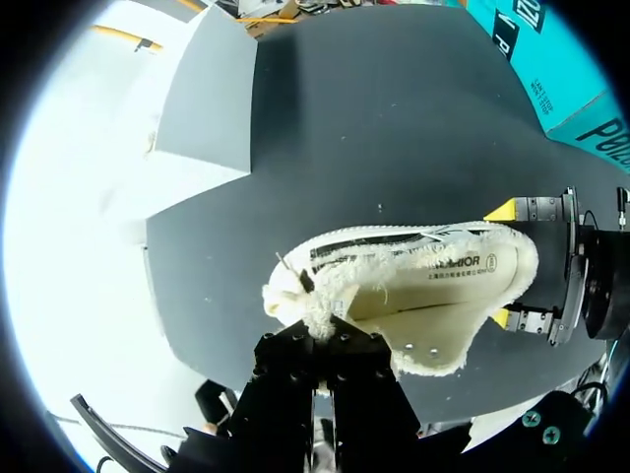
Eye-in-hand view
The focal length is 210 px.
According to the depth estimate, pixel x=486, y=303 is 13.7 centimetres from the camera.
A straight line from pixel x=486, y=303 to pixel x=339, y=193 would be 18.5 centimetres long.
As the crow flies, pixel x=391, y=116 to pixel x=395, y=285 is 17.5 centimetres.
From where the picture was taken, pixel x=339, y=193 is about 21.5 centimetres away.
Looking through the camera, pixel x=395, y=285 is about 17.9 centimetres away.
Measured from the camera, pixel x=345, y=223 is 21.4 centimetres away.
